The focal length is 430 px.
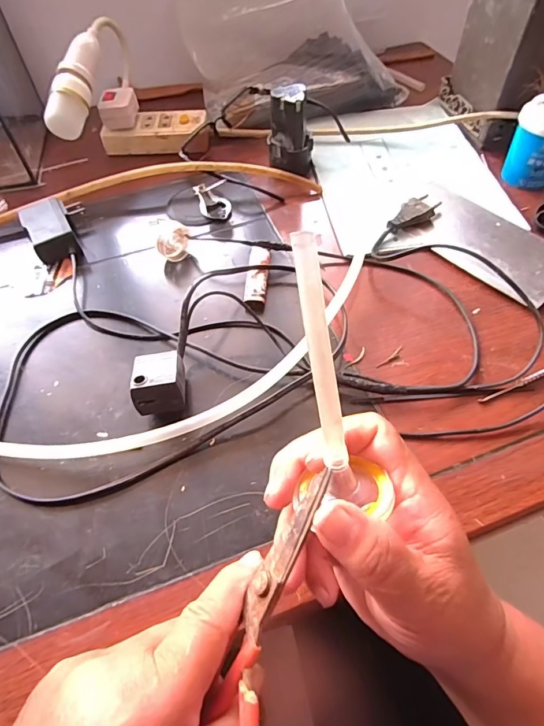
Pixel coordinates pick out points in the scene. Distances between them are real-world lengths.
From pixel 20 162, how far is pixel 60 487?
1.225 feet

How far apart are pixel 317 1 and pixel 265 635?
77.7cm

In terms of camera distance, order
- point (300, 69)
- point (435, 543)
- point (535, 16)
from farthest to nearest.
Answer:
point (300, 69), point (535, 16), point (435, 543)

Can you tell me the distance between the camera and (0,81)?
437 mm

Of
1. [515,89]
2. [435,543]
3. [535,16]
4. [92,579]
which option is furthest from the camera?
[515,89]

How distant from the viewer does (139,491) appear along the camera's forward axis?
0.983 feet

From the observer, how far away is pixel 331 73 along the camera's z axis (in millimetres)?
533

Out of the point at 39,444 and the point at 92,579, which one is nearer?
the point at 92,579

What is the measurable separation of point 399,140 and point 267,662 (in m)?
0.640

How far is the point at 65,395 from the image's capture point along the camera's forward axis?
1.130ft

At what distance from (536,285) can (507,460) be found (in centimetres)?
17.5

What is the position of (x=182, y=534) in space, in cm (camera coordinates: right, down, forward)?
(-5.8, 11.2, 28.3)

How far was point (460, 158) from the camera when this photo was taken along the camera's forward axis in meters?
0.497

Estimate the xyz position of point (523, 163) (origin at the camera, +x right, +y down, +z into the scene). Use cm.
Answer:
(26.3, -20.9, 44.9)

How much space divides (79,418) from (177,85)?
510 millimetres

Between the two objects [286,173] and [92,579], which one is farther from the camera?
[286,173]

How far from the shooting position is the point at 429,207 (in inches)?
16.91

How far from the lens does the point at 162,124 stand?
51.7 cm

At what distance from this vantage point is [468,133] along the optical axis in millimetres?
516

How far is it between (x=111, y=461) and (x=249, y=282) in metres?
0.192

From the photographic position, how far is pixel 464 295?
1.260 ft

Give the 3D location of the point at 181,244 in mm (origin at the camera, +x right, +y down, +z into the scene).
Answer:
(-89, -116, 420)

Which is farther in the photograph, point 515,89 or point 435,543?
point 515,89
